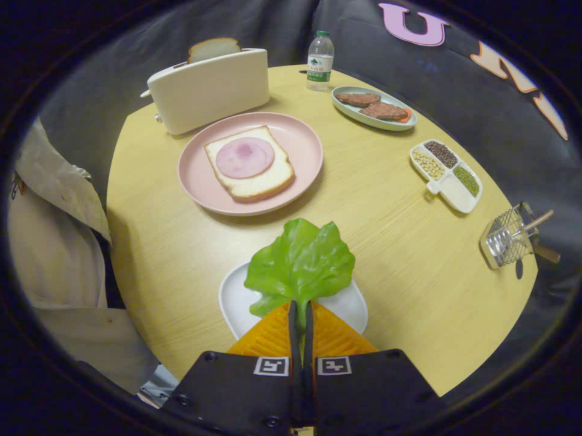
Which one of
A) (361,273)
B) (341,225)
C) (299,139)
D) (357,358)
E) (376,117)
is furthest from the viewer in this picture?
(376,117)

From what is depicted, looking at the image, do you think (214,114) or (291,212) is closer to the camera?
(291,212)

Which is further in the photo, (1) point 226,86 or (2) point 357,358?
(1) point 226,86

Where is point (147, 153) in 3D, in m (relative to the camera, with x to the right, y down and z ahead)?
(-0.290, -0.151, 0.300)

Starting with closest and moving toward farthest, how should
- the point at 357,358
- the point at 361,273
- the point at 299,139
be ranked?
the point at 357,358 < the point at 361,273 < the point at 299,139

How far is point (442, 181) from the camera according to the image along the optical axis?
0.849 feet

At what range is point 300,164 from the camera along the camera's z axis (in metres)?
0.27

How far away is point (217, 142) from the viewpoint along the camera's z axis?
26.6cm

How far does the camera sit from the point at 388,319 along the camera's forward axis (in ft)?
0.60

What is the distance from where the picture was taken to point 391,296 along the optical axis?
7.71 inches

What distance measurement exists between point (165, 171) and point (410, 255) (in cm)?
39.7

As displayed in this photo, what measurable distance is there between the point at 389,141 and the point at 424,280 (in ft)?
0.94

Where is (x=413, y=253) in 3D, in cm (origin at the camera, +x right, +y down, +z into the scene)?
(16.0, 5.2, 22.1)

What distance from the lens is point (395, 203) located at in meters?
0.26

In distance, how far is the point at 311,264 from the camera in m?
0.15

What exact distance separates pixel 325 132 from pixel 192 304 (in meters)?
0.36

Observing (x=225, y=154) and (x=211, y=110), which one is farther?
(x=211, y=110)

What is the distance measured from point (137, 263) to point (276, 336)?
231 mm

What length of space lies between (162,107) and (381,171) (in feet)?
1.25

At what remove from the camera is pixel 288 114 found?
347mm

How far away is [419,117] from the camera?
384mm

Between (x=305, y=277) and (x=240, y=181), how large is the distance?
156mm

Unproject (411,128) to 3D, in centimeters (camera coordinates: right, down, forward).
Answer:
(27.0, -24.1, 34.7)
